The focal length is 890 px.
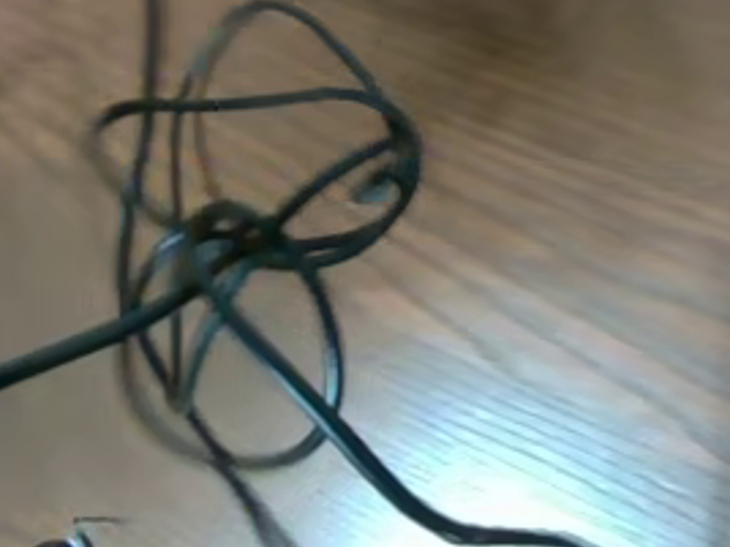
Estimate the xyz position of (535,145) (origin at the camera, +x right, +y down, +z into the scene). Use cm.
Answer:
(6.7, -5.0, 34.2)

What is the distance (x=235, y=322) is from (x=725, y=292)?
0.22m

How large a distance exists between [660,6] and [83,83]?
28.3 cm

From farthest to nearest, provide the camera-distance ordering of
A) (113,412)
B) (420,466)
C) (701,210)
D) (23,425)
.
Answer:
1. (23,425)
2. (113,412)
3. (420,466)
4. (701,210)

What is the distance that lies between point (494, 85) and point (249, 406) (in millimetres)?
182

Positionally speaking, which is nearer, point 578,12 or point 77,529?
point 578,12

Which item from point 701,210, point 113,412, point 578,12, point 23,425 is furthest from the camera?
point 23,425

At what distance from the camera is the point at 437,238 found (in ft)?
1.19

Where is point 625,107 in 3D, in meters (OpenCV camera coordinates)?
(0.098, -0.062, 0.324)

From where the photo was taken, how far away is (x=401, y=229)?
1.217 ft

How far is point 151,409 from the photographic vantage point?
0.44 metres

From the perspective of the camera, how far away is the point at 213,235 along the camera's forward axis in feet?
1.37

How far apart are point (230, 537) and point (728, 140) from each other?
0.28 meters

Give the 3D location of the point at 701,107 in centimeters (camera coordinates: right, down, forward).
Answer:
(12.2, -6.0, 31.0)

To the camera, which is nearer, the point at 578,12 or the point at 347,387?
the point at 578,12

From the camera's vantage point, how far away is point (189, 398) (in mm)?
428

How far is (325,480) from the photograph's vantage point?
0.39 m

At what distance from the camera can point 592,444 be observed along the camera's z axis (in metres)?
0.33

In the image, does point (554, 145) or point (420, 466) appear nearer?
point (554, 145)

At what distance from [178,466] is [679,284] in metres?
0.25

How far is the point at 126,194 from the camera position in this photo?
17.47 inches

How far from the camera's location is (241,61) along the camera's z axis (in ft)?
1.34
